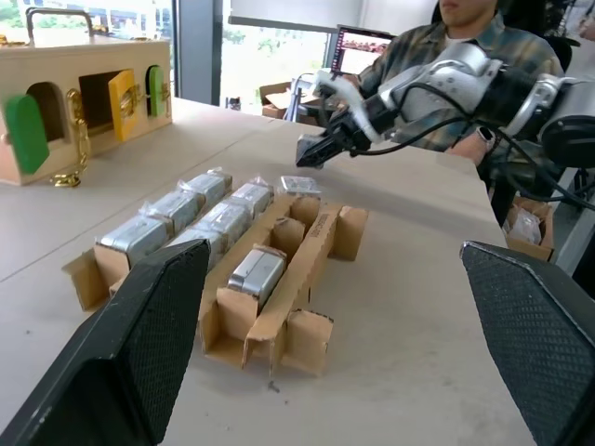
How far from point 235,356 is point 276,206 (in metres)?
0.14

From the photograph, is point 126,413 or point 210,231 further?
point 210,231

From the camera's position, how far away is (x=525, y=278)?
74 millimetres

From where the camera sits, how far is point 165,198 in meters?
0.30

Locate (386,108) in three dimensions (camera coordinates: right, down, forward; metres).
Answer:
(0.097, -0.130, 0.404)

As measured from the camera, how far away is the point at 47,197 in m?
0.37

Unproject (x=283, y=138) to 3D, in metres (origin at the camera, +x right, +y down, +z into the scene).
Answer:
(-0.027, -0.149, 0.634)

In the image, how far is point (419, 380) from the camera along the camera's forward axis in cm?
24.2

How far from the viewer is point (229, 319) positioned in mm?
233

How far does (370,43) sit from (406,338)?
130.4 centimetres

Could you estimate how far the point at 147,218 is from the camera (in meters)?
0.27

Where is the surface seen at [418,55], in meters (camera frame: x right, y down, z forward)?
(0.325, -0.461, 0.983)

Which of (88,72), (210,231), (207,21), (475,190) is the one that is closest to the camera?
(210,231)

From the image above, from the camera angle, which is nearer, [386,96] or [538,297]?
[538,297]

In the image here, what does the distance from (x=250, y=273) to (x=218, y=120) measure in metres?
0.51

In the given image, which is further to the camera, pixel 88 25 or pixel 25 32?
pixel 88 25

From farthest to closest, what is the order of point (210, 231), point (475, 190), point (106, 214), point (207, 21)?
1. point (207, 21)
2. point (475, 190)
3. point (106, 214)
4. point (210, 231)

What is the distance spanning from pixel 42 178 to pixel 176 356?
420mm

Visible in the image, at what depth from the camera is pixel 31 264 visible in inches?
11.17

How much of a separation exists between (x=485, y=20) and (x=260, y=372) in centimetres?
102.0

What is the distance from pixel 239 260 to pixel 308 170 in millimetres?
286

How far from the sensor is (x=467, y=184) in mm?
572

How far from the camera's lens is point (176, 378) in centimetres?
7.7
